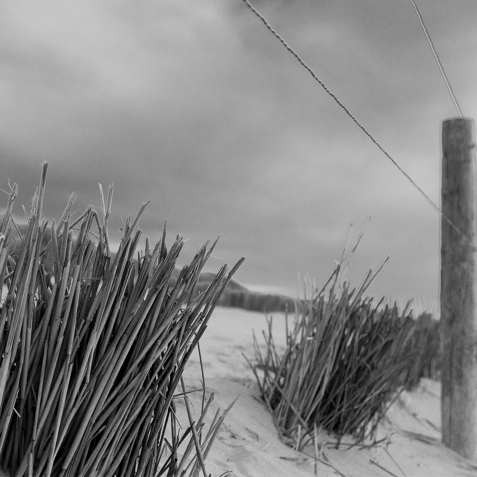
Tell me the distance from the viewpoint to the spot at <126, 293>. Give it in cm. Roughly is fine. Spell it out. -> one hundred centimetres
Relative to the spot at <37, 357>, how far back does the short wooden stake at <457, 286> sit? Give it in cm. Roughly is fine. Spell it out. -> one hundred twenty-seven centimetres
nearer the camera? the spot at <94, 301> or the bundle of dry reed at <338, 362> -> the spot at <94, 301>
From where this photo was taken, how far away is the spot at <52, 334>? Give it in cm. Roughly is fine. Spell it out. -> ninety-five centimetres
